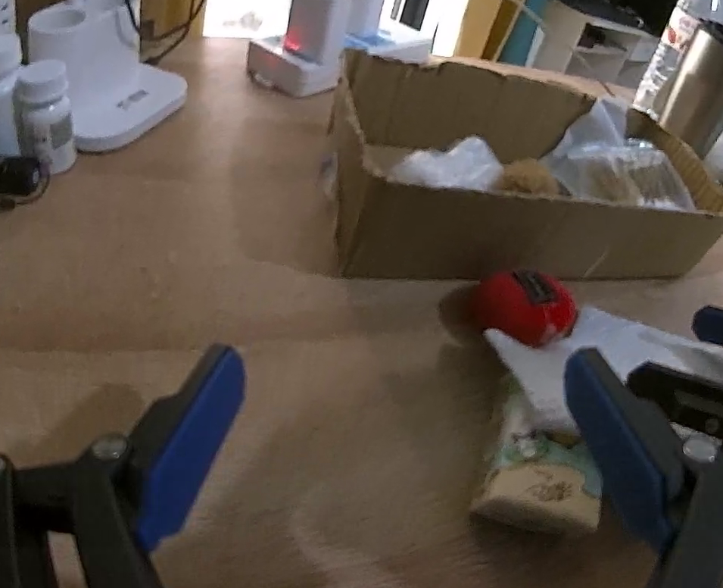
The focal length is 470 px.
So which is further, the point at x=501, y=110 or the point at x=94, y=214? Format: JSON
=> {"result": "point at x=501, y=110"}
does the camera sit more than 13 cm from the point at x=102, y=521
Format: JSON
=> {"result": false}
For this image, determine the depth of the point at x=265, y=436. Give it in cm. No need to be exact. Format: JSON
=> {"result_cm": 17}
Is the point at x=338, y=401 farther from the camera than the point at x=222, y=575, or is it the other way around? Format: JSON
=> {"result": "point at x=338, y=401"}
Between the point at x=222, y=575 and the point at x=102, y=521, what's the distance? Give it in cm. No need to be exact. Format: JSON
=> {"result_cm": 9}
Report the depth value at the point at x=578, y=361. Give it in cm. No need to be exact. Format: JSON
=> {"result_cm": 11}
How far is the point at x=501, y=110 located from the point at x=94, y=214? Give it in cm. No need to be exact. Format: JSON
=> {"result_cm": 26}
